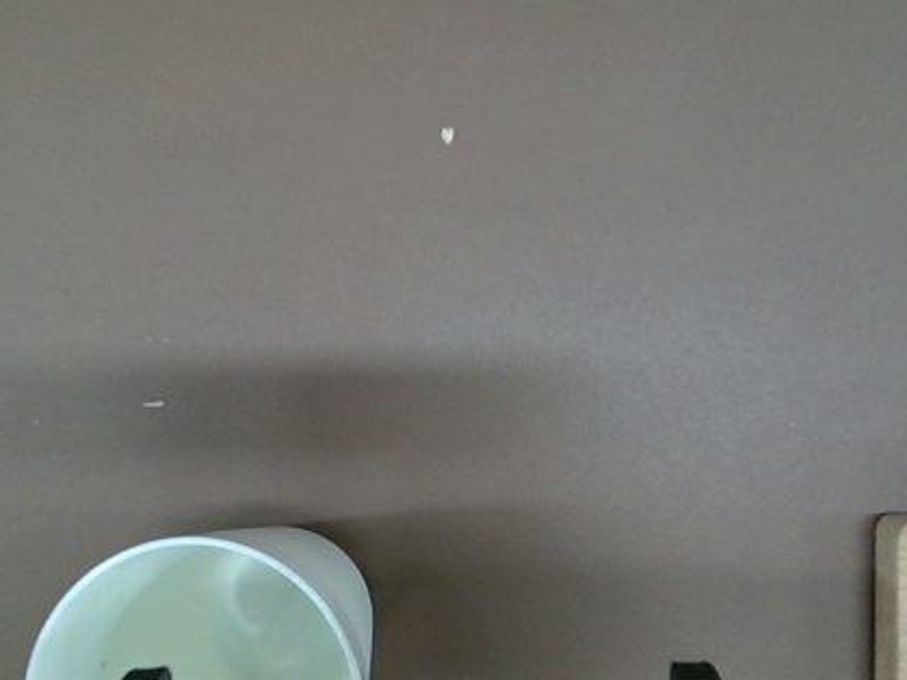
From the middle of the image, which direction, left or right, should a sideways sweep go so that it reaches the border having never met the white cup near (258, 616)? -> right
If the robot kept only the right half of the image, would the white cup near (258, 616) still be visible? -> no
